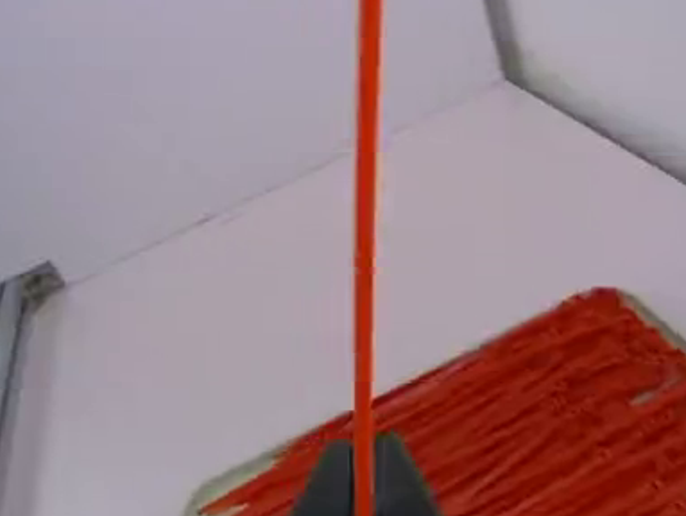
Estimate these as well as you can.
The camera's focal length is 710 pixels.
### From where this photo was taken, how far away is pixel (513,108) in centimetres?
84.2 cm

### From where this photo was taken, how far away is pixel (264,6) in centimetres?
77.4 cm

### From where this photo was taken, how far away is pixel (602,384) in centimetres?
47.8 cm

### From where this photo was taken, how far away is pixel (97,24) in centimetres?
73.5 cm

